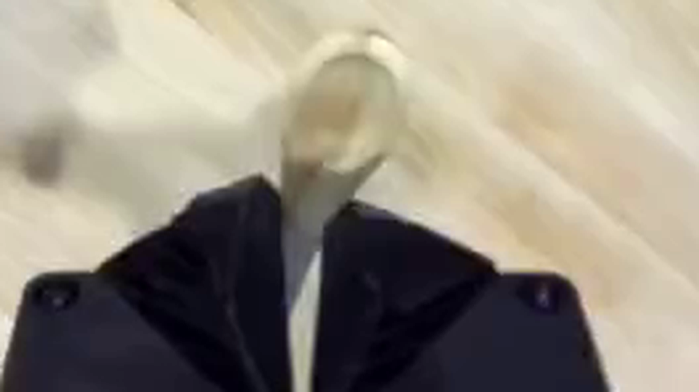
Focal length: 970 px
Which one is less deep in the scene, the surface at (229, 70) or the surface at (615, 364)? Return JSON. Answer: {"estimate": "surface at (229, 70)"}
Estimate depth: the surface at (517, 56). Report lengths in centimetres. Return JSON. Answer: {"estimate_cm": 43.9}
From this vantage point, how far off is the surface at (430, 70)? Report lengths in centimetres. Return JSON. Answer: {"estimate_cm": 42.4}
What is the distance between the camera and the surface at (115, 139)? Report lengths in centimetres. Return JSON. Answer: {"estimate_cm": 37.9}
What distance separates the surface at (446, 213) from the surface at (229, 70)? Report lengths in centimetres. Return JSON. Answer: {"estimate_cm": 11.7}
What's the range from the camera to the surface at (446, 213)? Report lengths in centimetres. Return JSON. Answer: {"estimate_cm": 43.3}
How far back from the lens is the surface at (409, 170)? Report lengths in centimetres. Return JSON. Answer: {"estimate_cm": 42.5}
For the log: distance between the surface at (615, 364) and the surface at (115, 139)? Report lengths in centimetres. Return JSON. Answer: {"estimate_cm": 25.7}
